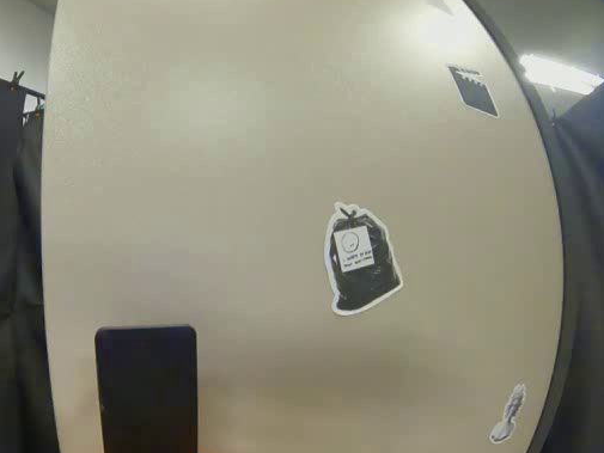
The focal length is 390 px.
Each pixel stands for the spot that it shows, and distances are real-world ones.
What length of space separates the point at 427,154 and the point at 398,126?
2.3 centimetres

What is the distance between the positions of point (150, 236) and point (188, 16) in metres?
0.158

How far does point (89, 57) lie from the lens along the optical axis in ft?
0.615

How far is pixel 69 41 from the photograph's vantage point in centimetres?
19.1

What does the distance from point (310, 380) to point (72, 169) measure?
0.171 metres

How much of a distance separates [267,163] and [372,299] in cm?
8.8

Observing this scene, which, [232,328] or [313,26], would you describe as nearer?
[232,328]

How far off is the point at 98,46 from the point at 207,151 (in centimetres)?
11.0

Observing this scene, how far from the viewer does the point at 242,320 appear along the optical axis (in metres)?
0.170

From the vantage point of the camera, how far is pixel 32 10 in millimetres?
1680

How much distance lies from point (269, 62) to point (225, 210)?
3.96 inches

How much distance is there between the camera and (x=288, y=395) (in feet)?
0.553

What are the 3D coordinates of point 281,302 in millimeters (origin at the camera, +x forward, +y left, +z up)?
(174, 9, -39)

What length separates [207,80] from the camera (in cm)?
19.1

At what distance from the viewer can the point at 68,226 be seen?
0.550 ft

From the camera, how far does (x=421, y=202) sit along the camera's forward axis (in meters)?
0.194

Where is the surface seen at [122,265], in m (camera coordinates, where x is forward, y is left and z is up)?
(0.167, 0.084, -0.020)

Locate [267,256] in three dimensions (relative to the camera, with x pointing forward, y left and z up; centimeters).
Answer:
(17.8, 1.6, -1.6)

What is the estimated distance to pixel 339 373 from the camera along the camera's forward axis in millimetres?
173
